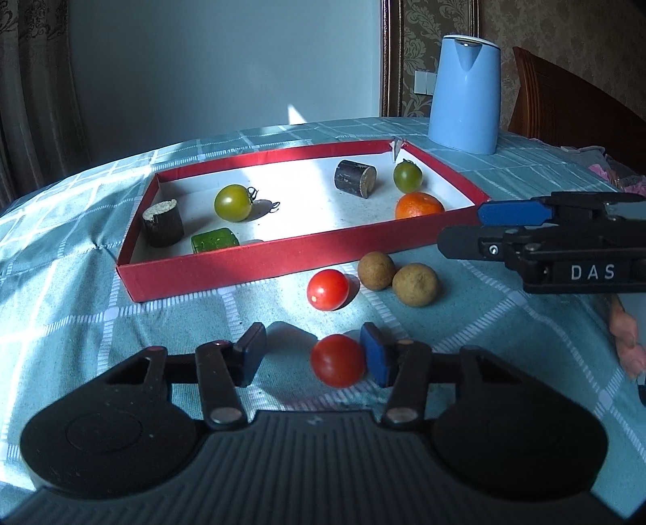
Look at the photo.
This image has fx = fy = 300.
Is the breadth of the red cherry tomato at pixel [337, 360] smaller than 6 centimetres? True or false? true
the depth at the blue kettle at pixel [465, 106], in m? 0.455 metres
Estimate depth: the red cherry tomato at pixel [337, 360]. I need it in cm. 13.5 centimetres
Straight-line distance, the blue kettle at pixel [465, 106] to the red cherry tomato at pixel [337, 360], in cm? 52.6 centimetres
